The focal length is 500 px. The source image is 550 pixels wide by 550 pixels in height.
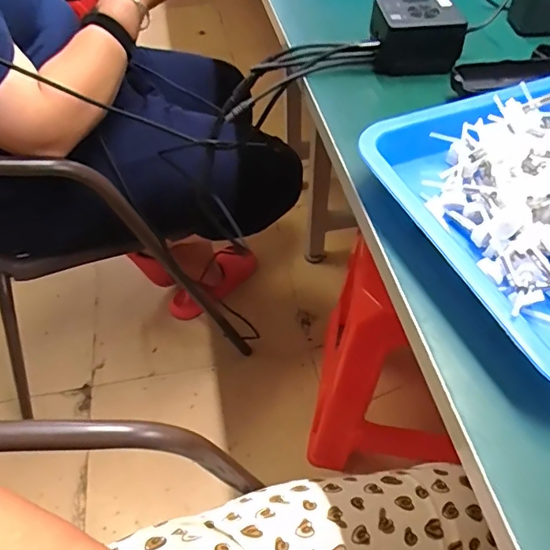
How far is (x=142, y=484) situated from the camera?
1.010 meters

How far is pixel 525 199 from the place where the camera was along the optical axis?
324 mm

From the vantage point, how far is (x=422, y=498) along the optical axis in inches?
18.57

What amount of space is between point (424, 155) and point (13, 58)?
49.9 cm

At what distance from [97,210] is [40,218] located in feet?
0.279

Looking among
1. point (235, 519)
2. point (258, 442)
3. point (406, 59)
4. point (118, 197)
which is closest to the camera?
point (235, 519)

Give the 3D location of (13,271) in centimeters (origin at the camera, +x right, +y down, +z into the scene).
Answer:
(-45.3, -0.6, 87.4)

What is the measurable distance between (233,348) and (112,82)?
2.257 ft

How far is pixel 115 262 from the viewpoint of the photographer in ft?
4.231

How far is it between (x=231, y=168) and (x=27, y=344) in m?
0.825

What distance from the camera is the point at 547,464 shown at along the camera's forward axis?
258 millimetres

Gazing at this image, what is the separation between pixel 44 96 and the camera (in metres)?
0.621

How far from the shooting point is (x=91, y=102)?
0.635 meters

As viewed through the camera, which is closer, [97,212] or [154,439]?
[154,439]

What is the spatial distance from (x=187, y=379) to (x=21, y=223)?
1.725 ft

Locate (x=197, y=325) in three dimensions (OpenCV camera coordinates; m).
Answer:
(-0.196, 0.129, 1.265)

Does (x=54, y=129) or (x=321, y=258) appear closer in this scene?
(x=54, y=129)

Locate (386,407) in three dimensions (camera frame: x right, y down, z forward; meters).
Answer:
(0.242, 0.289, 1.075)

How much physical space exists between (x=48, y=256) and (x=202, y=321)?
0.476 m

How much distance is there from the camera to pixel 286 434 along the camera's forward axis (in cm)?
106.7

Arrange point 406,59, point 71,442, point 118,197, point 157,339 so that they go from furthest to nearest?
1. point 157,339
2. point 118,197
3. point 406,59
4. point 71,442

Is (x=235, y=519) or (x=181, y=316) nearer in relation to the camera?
(x=235, y=519)

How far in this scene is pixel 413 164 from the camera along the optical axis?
415 millimetres
